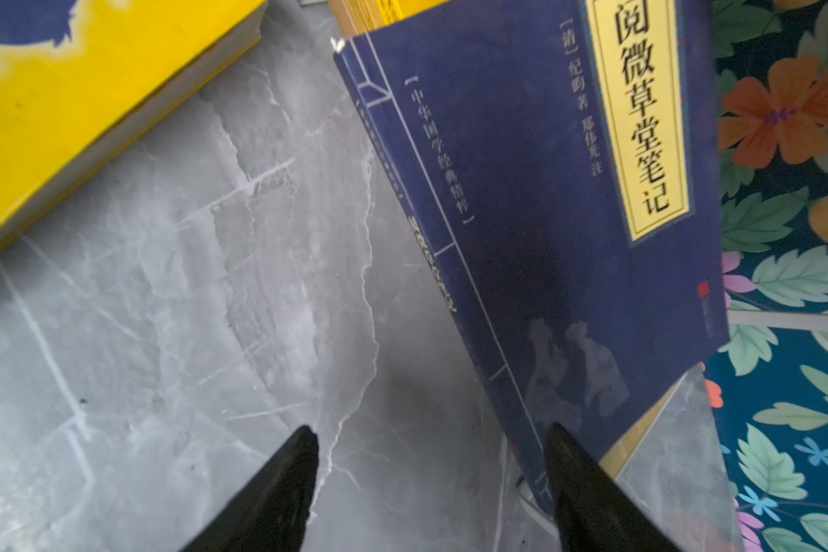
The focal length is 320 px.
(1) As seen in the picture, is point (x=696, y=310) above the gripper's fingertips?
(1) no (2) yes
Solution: 2
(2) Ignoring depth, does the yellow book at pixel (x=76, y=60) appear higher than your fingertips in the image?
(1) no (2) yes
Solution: 2
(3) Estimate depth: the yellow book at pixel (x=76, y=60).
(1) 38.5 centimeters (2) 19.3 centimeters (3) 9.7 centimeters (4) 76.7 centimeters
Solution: 3
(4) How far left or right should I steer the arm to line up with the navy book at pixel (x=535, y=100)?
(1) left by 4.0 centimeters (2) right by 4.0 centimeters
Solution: 2
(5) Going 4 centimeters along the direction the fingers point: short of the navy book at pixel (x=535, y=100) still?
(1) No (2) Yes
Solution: 2
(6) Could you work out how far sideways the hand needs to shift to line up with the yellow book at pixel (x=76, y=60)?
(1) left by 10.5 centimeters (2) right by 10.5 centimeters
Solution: 1
